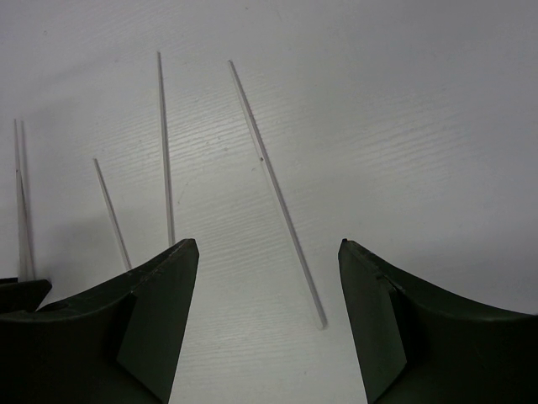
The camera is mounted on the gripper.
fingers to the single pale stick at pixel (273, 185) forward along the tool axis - 10 centimeters.
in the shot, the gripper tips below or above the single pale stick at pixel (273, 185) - Below.
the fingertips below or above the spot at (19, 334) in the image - Above.
